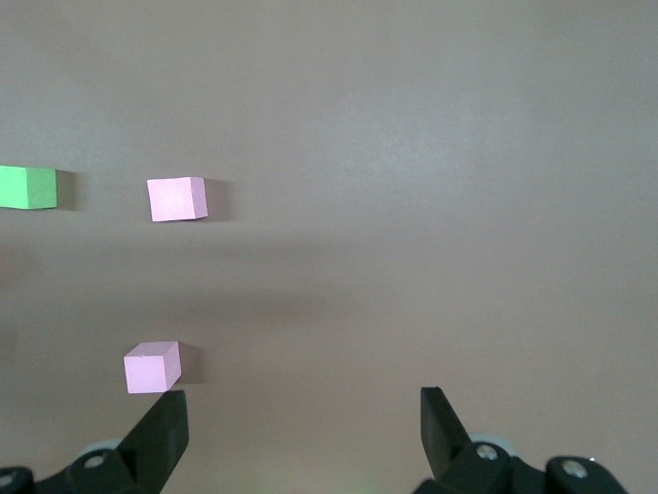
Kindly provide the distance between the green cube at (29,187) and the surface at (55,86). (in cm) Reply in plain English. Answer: The green cube at (29,187) and the surface at (55,86) are 16.7 cm apart.
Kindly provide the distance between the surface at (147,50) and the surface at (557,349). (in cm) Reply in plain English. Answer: The surface at (147,50) and the surface at (557,349) are 79.2 cm apart.
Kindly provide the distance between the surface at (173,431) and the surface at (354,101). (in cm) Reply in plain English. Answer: The surface at (173,431) and the surface at (354,101) are 54.5 cm apart.
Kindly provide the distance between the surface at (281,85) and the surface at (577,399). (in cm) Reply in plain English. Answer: The surface at (281,85) and the surface at (577,399) are 69.2 cm apart.
